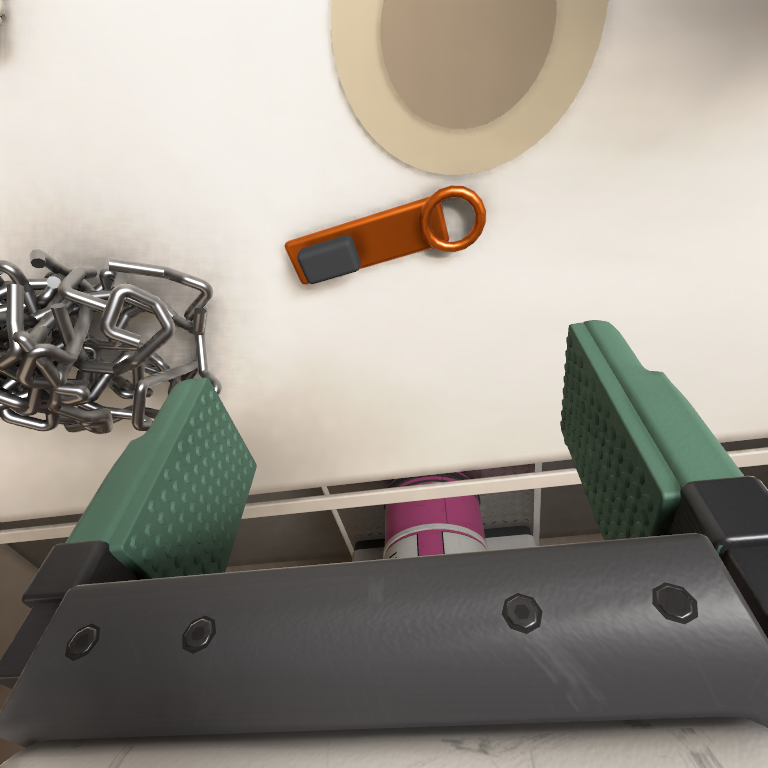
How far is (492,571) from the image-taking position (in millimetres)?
62

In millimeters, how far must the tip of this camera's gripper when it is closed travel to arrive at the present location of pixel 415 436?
212

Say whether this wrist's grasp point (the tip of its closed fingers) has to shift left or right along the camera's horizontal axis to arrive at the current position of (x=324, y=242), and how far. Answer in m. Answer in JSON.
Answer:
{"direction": "left", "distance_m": 0.033}

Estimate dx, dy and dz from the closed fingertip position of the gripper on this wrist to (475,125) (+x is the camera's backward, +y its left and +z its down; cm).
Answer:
(-7.5, -3.9, -12.2)

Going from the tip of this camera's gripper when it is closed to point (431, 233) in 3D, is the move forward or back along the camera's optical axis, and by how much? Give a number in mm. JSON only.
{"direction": "forward", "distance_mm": 100}

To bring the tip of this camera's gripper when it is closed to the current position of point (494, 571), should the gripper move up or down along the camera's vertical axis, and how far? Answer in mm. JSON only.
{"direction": "down", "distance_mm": 20}

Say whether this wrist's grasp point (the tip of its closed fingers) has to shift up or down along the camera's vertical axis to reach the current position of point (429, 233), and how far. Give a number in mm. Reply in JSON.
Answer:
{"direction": "up", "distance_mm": 82}

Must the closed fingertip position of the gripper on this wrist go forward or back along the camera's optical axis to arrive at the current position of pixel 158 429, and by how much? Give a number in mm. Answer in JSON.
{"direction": "back", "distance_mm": 21}

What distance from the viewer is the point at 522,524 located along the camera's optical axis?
3.988 feet

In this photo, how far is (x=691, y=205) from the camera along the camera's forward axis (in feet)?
0.757

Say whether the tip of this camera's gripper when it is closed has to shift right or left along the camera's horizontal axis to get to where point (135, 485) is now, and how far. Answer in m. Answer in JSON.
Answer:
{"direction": "left", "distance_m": 0.055}

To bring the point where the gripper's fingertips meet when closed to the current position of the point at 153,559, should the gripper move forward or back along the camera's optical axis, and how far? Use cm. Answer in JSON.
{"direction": "back", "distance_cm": 3.7}

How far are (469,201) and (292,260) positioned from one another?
9.6cm

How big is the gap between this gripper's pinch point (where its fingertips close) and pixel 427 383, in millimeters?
178

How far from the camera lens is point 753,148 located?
0.702 ft

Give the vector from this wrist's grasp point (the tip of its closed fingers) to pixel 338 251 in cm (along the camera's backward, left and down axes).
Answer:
(-10.0, 2.5, -7.3)

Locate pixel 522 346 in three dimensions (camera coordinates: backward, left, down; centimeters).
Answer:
(-28.7, -8.7, -2.3)

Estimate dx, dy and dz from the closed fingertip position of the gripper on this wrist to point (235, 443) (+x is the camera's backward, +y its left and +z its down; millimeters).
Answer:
(-5, 46, 12)

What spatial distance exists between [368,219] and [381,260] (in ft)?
0.074

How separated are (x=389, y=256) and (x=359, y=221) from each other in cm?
2.4
